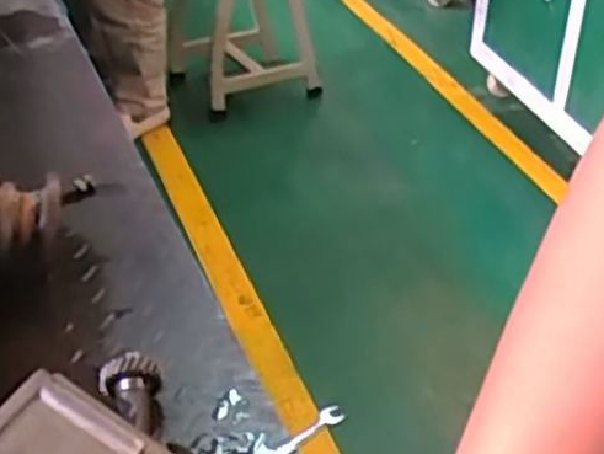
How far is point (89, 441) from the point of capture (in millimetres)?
556

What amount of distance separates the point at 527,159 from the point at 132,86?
3.781 ft

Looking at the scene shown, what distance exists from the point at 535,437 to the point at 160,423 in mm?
497

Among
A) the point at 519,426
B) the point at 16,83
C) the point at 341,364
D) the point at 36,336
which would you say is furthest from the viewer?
the point at 341,364

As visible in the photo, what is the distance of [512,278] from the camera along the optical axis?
231.7 cm

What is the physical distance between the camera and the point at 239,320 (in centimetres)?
198.4

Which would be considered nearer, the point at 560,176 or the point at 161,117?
the point at 560,176

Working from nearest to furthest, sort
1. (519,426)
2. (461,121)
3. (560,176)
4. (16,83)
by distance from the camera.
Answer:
(519,426) → (16,83) → (560,176) → (461,121)

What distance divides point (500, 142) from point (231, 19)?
93.3cm

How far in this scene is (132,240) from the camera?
3.237 feet

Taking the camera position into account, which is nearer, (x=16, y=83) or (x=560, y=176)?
(x=16, y=83)

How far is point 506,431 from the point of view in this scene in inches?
12.92

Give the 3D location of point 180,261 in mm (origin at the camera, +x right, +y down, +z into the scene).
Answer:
(-129, 37, 981)

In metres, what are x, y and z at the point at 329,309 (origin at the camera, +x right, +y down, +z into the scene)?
(0.066, 0.197, 2.148)

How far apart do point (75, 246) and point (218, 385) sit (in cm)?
26.3

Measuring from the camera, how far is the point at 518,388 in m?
0.33

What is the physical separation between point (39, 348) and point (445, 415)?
977mm

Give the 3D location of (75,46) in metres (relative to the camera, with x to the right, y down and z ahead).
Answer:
(-0.335, -0.269, 1.381)

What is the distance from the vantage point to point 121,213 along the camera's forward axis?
103.3 centimetres

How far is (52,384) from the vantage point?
566 mm

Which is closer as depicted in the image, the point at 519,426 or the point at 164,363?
the point at 519,426

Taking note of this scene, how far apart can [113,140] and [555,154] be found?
167.7 cm

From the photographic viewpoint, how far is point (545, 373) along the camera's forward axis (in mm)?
322
